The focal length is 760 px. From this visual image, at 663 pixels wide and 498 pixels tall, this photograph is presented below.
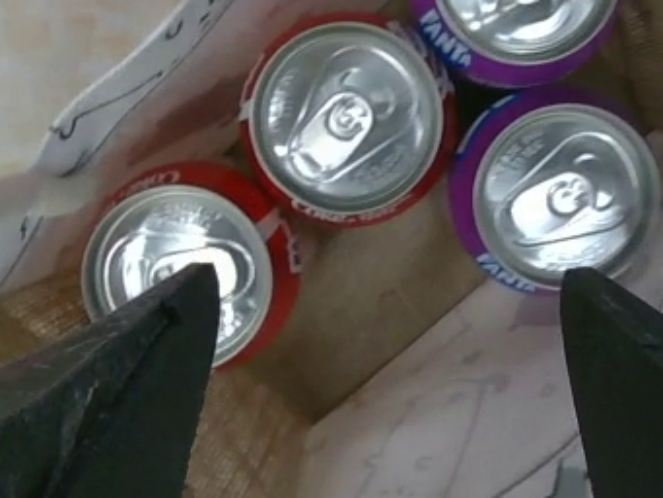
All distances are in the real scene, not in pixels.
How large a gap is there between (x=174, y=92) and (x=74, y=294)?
73 mm

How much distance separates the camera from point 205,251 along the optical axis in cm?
22.0

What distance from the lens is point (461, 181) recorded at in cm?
22.2

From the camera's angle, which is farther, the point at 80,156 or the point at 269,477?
the point at 269,477

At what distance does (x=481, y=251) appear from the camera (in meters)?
0.225

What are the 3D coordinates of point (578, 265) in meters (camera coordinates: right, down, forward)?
(0.072, 0.005, 0.217)

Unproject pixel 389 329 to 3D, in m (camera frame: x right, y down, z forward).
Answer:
(0.026, 0.035, 0.336)

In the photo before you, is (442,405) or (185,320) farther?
(442,405)

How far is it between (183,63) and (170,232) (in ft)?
0.161

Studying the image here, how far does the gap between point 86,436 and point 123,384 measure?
0.44 inches

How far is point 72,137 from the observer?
0.612 ft

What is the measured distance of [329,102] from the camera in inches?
8.35

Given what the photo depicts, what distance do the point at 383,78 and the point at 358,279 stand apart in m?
0.137

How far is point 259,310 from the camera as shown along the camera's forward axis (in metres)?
0.222

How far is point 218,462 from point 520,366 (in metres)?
0.100

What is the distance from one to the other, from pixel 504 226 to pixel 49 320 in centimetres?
13.1

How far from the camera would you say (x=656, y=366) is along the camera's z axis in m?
0.094

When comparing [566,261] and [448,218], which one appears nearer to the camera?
[566,261]

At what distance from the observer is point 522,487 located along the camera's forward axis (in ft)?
0.669

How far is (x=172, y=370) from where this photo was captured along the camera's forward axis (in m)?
0.124

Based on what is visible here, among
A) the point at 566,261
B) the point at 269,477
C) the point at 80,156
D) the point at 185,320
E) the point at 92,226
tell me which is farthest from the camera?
the point at 269,477

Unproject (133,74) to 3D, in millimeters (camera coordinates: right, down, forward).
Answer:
(-46, -41, 181)

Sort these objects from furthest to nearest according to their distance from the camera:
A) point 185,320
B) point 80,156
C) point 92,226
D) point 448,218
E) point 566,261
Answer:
point 448,218
point 92,226
point 566,261
point 80,156
point 185,320
